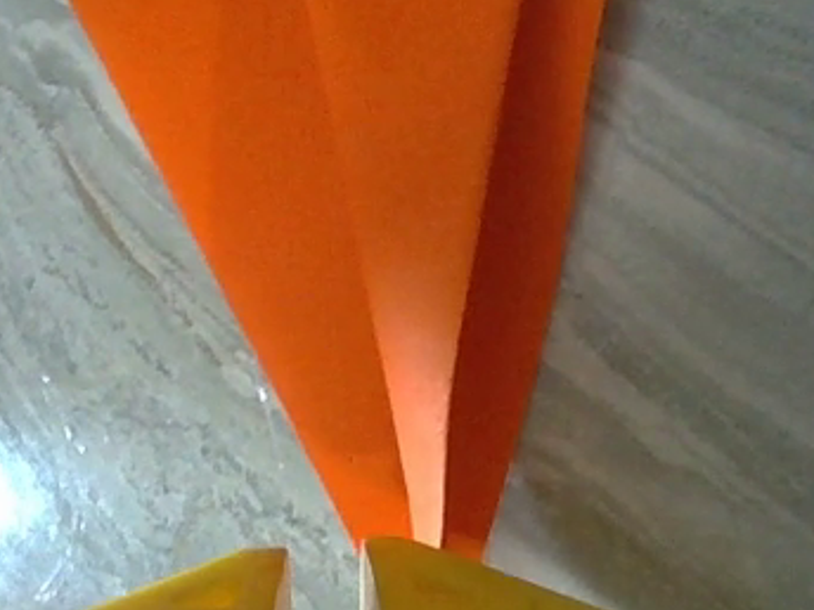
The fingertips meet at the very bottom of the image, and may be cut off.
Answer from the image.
What's the horizontal offset of the paper at (363, 95) from the tool tip in this view?
=> 4 mm right
Using the camera on the wrist, should the hand be nudged up or down to point right at the paper at (363, 95)?
A: up
B: down
=> A
How far must I push the gripper forward so the fingertips line up with the paper at (363, 95)?
=> 22 mm
